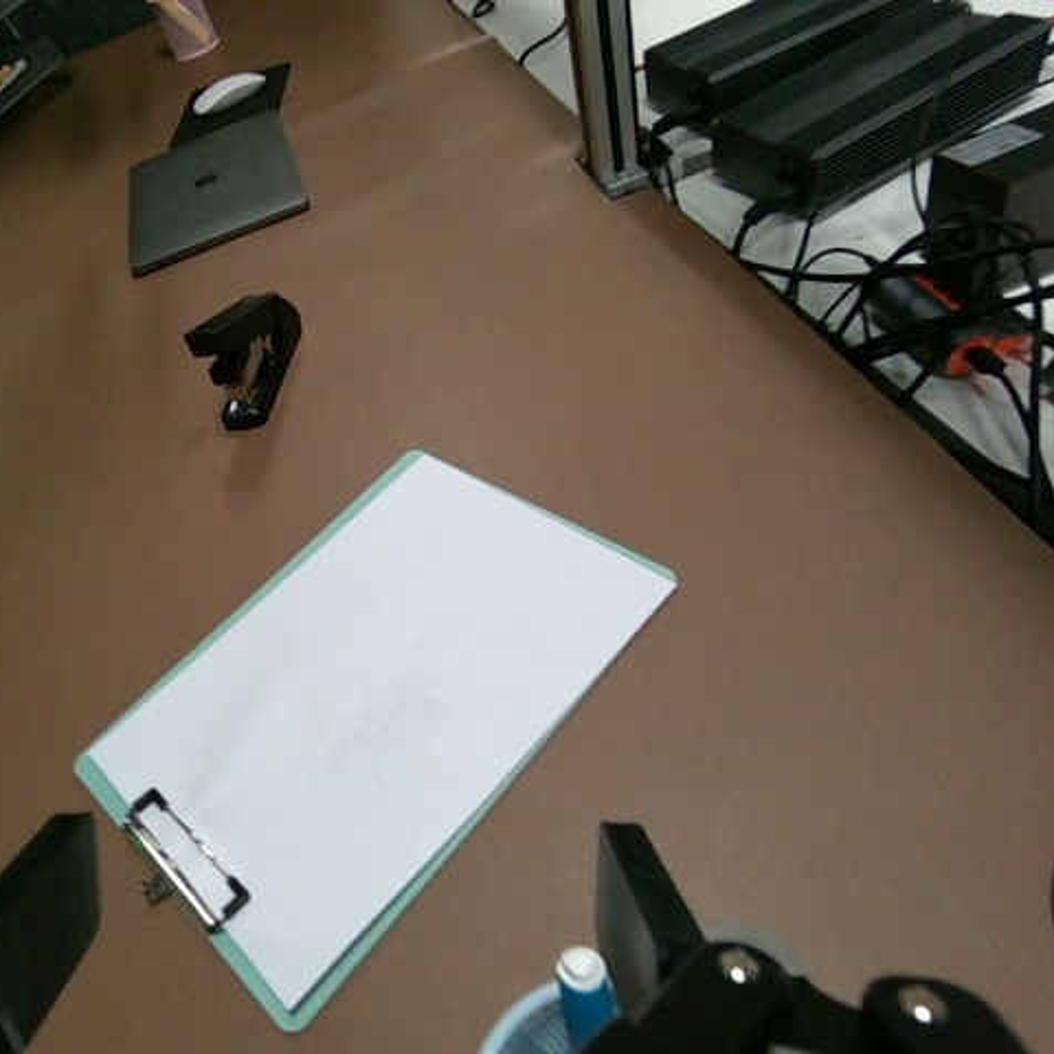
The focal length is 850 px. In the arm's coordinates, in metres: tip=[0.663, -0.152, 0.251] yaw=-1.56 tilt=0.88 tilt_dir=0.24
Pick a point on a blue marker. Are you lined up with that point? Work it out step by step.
Blue marker: at (582, 993)
Going straight down, the gripper lands at: (510, 1019)
Error right in the picture ~ 0.026 m
Error up in the picture ~ 0.002 m
Picture right, in the arm's axes = (cos(yaw), sin(yaw)) = (cos(-1.56), sin(-1.56)) = (0.011, -1.000)
Picture up, in the arm's axes = (-sin(yaw), cos(yaw)) = (1.000, 0.011)
Move = error right * picture right + error up * picture up = 0.026 * (0.011, -1.000) + 0.002 * (1.000, 0.011) = (0.002, -0.026) m
New position = tip + move = (0.663, -0.152) + (0.002, -0.026) = (0.665, -0.178) m
Length of the move = sqrt(0.002**2 + (-0.026)**2) = 0.026 m
Lined up (within 0.02 m)? 0.026 >= 0.02, so no
